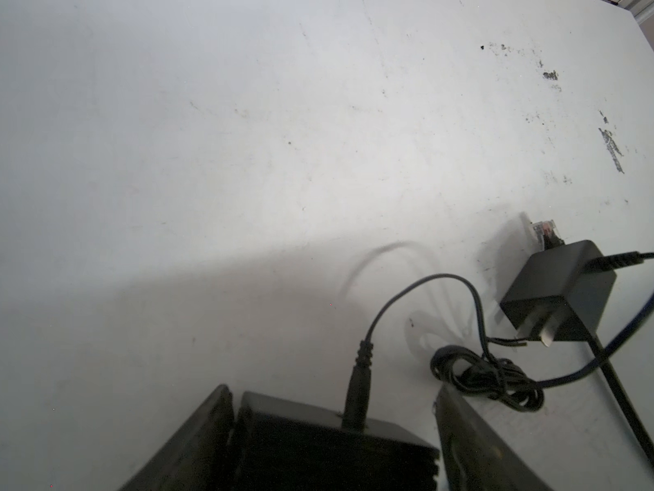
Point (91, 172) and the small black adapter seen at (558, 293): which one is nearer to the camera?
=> Point (91, 172)
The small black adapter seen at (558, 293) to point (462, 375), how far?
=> 2.4 in
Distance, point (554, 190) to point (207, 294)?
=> 9.9 in
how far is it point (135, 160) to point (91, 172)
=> 0.6 in
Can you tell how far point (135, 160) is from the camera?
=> 4.3 in
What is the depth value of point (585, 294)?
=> 5.3 in
